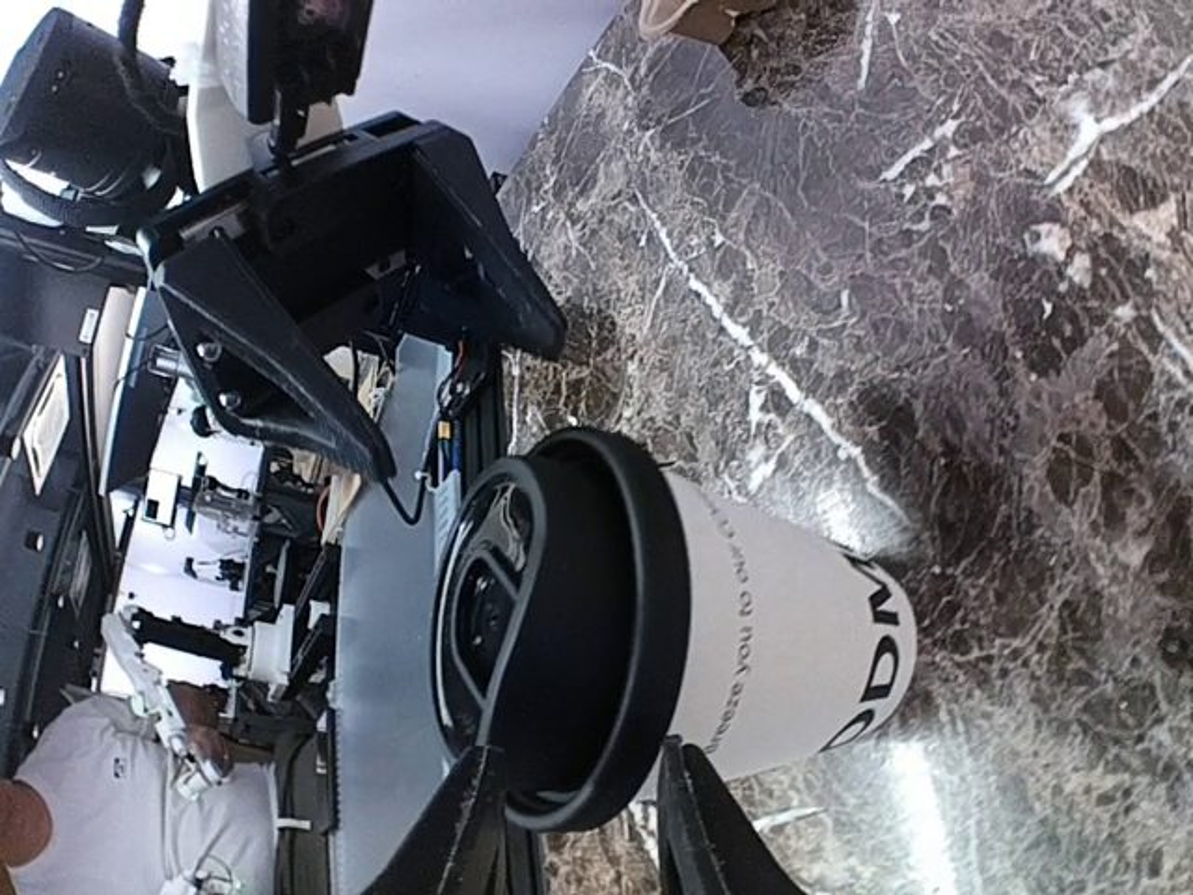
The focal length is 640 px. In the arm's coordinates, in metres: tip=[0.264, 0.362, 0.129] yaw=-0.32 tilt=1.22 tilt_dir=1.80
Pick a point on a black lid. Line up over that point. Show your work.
Black lid: at (565, 588)
Where the gripper would land: (923, 735)
Gap right in the image ≈ -0.001 m
Gap up in the image ≈ 0.031 m
Image right, in the arm's axes = (cos(yaw), sin(yaw)) = (cos(-0.32), sin(-0.32)) = (0.949, -0.315)
Image up, in the arm's axes = (-sin(yaw), cos(yaw)) = (0.315, 0.949)
Move = gap right · image right + gap up · image up = -0.001 · (0.949, -0.315) + 0.031 · (0.315, 0.949) = (0.009, 0.030) m
Goal = tip + move = (0.264, 0.362) + (0.009, 0.030) = (0.273, 0.392) m
Distance to move = √(0.009² + 0.030²) = 0.031 m
Already lined up (within 0.02 m)? 0.031 ≥ 0.02, so no
